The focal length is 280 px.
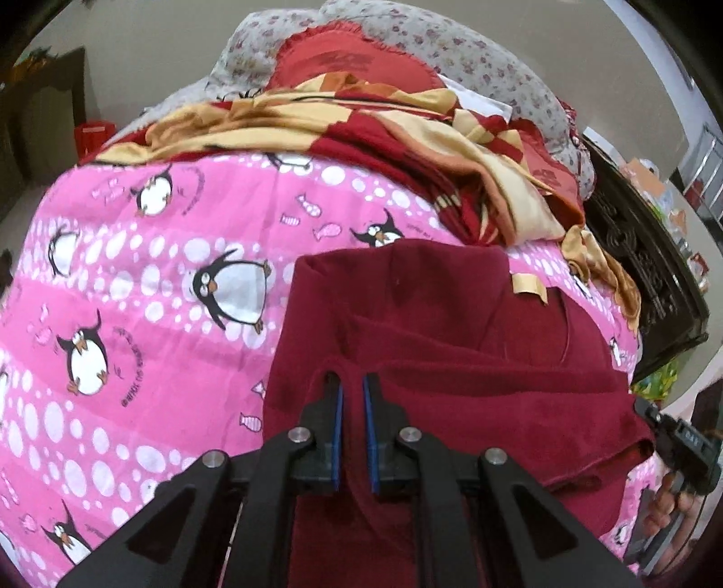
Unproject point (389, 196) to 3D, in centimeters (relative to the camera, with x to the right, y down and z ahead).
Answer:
(3.3, -9.4, 21.6)

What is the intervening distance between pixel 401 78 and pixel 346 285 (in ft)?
1.669

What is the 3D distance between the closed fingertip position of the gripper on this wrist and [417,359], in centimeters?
4.4

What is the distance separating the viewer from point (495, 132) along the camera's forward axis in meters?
0.331

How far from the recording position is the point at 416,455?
69 millimetres

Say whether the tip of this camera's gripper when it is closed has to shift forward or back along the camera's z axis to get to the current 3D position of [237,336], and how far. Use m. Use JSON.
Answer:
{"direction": "forward", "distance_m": 0.026}

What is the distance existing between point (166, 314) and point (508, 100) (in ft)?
3.029

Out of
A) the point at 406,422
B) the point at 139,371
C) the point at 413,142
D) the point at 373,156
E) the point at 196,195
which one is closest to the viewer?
the point at 406,422

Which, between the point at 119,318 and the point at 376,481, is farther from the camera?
the point at 119,318

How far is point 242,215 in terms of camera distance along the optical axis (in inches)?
6.64

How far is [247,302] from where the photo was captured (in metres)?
0.162

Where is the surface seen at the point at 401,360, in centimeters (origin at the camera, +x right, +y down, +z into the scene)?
(2.9, 2.8, 14.8)

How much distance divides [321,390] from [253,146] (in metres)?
0.197

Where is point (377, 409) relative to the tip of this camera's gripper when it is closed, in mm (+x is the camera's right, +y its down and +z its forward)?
(10, 0, -38)

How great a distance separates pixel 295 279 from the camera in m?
0.139

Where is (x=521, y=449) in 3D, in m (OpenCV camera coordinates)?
(0.102, 0.083, 0.126)

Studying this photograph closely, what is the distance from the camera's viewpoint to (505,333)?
183 mm

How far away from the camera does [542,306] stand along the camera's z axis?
7.88 inches

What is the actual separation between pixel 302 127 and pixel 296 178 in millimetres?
61

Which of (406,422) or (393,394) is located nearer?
(406,422)

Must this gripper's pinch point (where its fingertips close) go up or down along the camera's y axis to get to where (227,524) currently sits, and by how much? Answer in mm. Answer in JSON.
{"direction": "down", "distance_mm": 22}

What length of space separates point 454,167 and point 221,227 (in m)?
0.208

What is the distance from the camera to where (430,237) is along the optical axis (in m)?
0.210

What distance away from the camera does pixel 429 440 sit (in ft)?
0.244

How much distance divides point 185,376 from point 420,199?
231 millimetres

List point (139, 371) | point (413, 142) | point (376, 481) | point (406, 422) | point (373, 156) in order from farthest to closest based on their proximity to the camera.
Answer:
point (413, 142) > point (373, 156) > point (139, 371) > point (406, 422) > point (376, 481)
